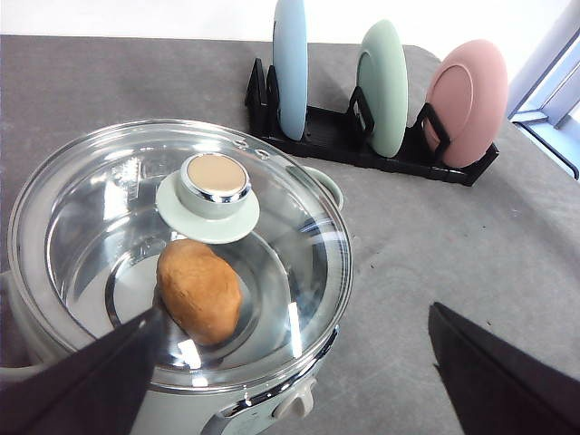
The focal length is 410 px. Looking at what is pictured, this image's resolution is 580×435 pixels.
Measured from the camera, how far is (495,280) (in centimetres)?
59.7

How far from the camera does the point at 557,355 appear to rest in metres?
0.539

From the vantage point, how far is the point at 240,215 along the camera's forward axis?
0.284 m

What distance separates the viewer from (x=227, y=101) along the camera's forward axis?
676 millimetres

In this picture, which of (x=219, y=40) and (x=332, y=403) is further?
(x=219, y=40)

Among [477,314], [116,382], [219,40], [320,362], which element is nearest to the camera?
[116,382]

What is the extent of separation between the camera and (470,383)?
100mm

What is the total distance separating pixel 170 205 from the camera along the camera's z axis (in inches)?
10.77

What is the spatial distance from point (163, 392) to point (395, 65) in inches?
19.45

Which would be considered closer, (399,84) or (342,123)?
(399,84)

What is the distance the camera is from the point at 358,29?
96.8 centimetres

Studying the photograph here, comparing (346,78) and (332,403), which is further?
(346,78)

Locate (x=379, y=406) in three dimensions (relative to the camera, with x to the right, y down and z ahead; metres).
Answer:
(0.078, 0.190, 0.414)

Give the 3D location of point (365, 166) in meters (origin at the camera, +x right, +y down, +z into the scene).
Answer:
(0.105, -0.083, 0.676)

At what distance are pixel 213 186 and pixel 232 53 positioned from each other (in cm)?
59.9

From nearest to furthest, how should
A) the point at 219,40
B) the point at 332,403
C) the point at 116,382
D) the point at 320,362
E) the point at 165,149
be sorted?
the point at 116,382 → the point at 320,362 → the point at 165,149 → the point at 332,403 → the point at 219,40

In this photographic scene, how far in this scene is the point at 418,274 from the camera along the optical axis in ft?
1.819

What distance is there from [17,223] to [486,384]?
0.930 feet

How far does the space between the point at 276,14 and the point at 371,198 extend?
28.8 centimetres

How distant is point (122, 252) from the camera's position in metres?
0.386

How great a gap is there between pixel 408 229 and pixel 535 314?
0.208m

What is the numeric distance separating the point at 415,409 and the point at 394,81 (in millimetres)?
410

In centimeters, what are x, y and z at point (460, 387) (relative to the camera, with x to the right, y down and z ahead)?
(4.0, 4.3, 10.5)
